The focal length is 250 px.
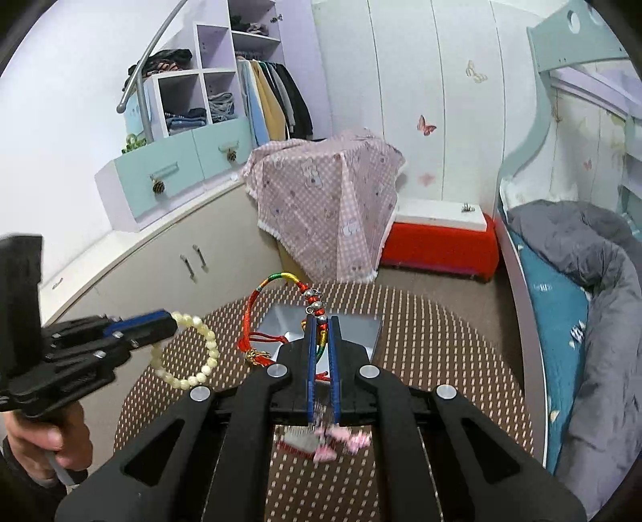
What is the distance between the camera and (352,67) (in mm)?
1201

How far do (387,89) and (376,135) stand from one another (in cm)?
32.4

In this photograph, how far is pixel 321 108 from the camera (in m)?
1.39

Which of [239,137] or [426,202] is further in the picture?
[426,202]

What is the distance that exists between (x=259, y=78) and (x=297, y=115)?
35.3 cm

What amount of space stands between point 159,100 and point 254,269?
36.03 inches

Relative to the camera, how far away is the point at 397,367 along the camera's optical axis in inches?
11.25

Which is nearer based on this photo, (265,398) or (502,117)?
(265,398)

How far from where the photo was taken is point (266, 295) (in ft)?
1.46

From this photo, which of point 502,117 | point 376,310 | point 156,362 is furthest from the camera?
point 502,117

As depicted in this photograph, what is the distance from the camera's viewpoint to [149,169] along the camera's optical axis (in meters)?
0.71

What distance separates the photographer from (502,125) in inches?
39.80

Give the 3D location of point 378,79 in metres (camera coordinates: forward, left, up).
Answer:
(1.197, -0.366, 1.122)

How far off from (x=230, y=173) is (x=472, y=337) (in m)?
1.15

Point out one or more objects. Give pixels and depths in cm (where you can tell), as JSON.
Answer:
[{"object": "stool", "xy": [437, 245], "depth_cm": 130.3}, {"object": "bead bracelet", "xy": [193, 349]}, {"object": "draped cloth", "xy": [328, 201], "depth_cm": 100.4}, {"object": "cord bracelet", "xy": [277, 309]}, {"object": "bench", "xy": [421, 341], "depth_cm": 31.0}]

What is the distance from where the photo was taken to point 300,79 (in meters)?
1.29

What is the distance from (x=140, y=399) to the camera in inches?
10.46

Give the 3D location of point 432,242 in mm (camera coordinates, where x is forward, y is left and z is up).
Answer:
(1304, -643, 112)
